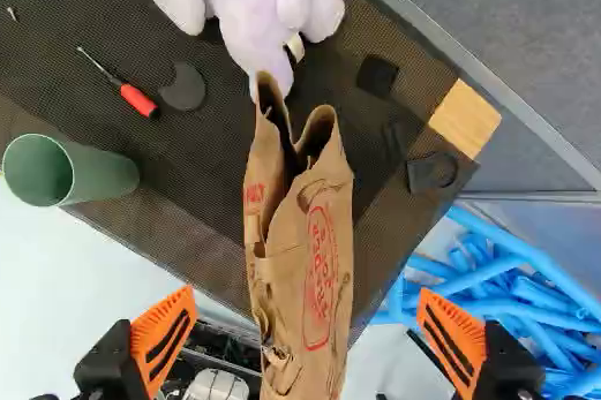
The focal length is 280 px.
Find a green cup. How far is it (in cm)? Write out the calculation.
Pixel: (49, 172)
Edges: (70, 141), (70, 203)
Apparent span = 203 - 141 = 62 px
True span ≈ 7.8 cm
Depth = focal length * true span / apparent span = 280 * 7.8 / 62 = 35.2 cm
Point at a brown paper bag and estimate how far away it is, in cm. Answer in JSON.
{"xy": [292, 248], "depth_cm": 24.2}
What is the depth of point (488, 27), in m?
0.428
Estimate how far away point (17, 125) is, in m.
0.460
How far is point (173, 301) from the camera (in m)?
0.155
